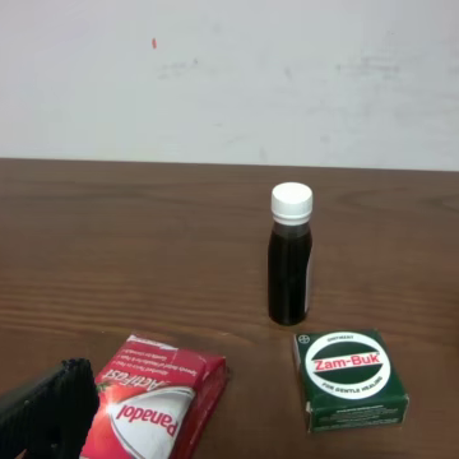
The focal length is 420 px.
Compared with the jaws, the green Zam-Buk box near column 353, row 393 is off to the right.
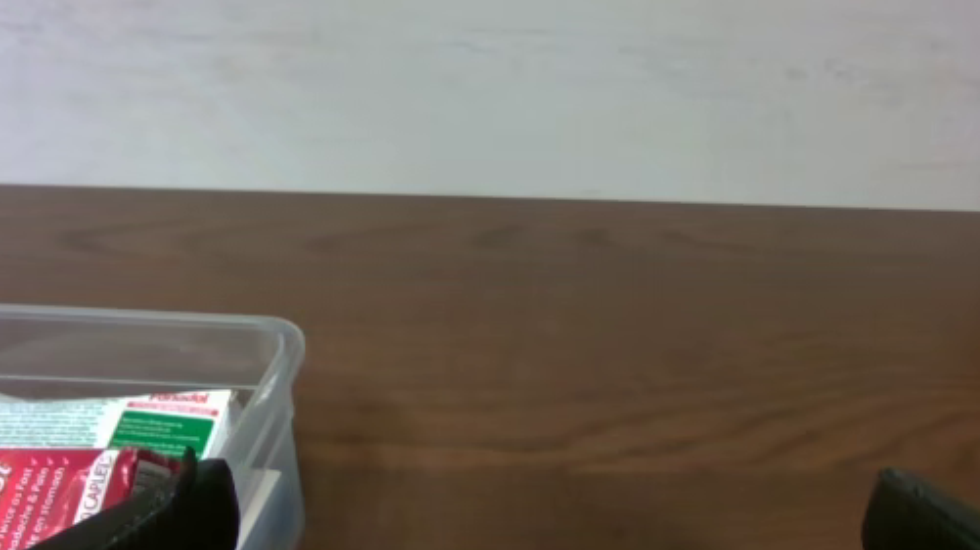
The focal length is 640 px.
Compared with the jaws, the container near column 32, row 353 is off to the left.
